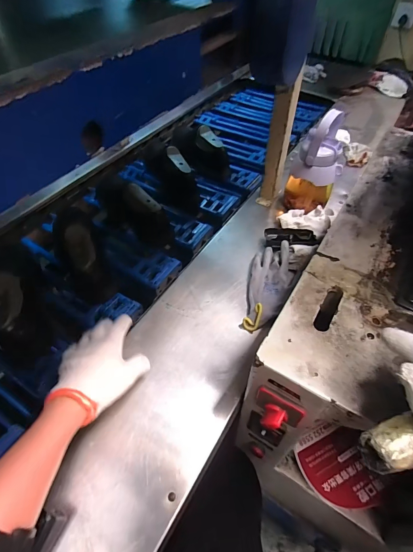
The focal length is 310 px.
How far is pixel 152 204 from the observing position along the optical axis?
696 millimetres

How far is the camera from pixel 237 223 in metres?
0.752

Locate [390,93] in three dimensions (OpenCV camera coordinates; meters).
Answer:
(0.769, -0.762, 1.306)

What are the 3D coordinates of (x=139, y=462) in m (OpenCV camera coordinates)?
(-0.094, 0.261, 0.437)

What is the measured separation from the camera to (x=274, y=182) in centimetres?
77.7

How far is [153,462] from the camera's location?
43.8 centimetres

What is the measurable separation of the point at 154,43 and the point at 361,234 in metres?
0.403

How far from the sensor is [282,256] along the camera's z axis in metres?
0.636

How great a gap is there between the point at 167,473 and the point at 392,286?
409 millimetres

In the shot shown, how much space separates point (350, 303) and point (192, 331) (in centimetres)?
27.5

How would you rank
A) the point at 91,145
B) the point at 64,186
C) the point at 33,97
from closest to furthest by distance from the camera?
the point at 33,97, the point at 91,145, the point at 64,186

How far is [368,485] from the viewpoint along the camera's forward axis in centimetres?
57.5

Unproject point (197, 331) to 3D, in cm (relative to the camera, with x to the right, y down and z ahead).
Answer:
(-1.7, 10.2, 57.3)

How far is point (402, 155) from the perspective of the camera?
68.6 cm

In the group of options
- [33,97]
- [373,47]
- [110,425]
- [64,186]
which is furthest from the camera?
[373,47]

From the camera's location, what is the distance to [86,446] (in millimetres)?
447

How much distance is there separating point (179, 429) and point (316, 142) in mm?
598

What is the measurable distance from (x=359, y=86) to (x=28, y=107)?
156.0 centimetres

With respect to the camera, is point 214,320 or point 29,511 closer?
point 29,511

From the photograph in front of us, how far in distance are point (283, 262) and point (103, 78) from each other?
0.454m

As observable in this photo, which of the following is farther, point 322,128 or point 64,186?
point 64,186

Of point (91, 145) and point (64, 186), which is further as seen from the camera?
point (64, 186)

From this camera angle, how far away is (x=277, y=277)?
24.64 inches
